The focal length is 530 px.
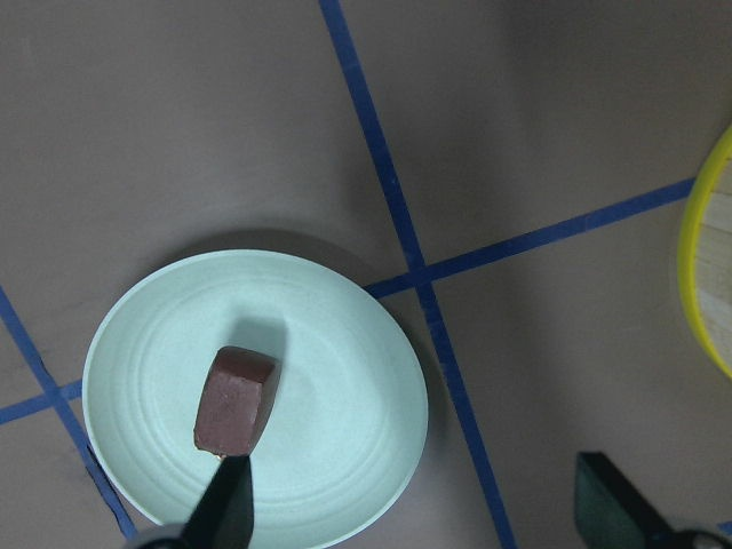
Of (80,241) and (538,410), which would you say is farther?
(538,410)

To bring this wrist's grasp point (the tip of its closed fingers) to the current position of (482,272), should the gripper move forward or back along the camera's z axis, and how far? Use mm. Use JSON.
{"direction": "forward", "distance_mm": 148}

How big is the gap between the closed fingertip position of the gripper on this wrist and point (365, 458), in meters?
0.185

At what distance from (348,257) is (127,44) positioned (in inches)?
6.42

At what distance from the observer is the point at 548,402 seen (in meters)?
0.331

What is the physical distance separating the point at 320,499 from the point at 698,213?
0.924ft

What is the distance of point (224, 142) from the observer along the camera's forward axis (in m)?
0.290

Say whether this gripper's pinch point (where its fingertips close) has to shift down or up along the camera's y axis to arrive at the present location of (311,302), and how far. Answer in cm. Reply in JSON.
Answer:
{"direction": "up", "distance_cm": 4.1}

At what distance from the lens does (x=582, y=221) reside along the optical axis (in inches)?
11.81

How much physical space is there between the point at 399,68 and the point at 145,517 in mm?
330

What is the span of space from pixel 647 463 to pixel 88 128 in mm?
395

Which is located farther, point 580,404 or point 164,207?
point 580,404

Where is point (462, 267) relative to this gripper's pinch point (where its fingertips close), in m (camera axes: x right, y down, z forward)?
(0.041, -0.062, 0.147)

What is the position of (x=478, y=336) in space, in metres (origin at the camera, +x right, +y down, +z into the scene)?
(0.065, 0.038, 0.319)

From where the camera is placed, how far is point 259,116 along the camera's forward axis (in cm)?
28.7

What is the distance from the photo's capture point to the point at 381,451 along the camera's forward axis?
331 millimetres

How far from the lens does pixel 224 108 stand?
286 mm

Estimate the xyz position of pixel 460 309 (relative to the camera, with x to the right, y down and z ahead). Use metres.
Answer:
(0.053, 0.021, 0.315)

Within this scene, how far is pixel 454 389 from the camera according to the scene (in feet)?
1.079

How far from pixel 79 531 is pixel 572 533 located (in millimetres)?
336

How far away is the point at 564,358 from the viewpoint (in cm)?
32.3

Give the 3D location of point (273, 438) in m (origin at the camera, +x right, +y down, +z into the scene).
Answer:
(-0.062, 0.105, 0.336)

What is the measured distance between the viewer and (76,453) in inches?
13.55

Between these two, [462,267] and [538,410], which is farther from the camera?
[538,410]

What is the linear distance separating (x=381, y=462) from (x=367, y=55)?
0.785 ft
